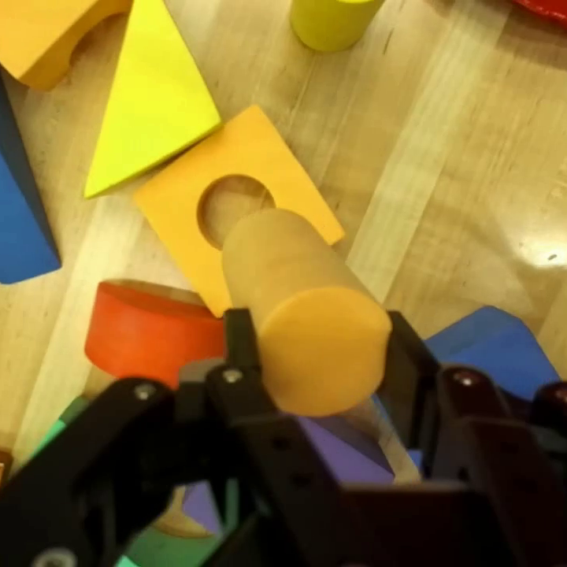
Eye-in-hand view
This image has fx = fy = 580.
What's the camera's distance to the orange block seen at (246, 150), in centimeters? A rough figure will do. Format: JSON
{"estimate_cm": 27}

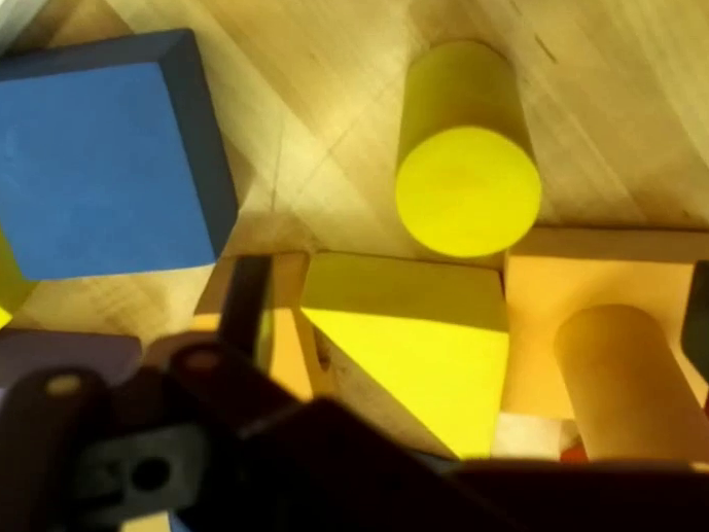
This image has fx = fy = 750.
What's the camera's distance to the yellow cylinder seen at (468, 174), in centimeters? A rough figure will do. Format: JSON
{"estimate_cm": 19}

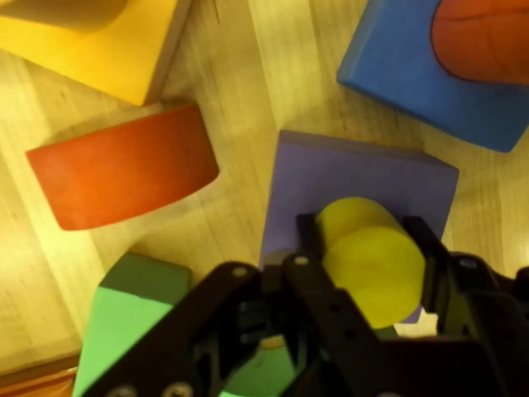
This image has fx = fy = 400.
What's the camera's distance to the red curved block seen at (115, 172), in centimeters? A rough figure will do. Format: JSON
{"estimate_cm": 16}

